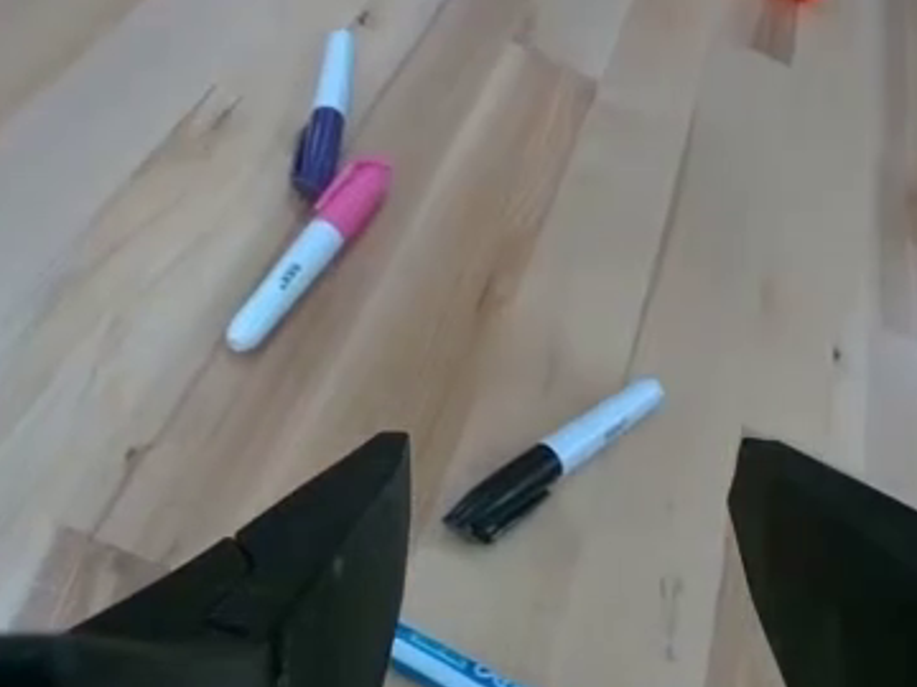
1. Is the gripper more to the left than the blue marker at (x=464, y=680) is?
nope
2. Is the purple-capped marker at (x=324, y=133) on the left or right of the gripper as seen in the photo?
Should be left.
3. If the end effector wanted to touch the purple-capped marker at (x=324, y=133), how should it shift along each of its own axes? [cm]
Move 7.3 cm left, 2.2 cm up and 19.6 cm forward.
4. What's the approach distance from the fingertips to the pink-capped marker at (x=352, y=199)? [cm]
Close to 17.5 cm.
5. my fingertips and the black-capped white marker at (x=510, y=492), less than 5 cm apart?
nope
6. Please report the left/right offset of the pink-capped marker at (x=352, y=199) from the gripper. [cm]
It's 6.0 cm left.
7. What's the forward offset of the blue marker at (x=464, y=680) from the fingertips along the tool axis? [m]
Still 0.062 m.
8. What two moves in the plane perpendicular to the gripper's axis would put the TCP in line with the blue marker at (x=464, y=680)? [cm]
The sideways and vertical offset from the gripper's axis to the blue marker at (x=464, y=680) is 1.9 cm left and 9.3 cm down.
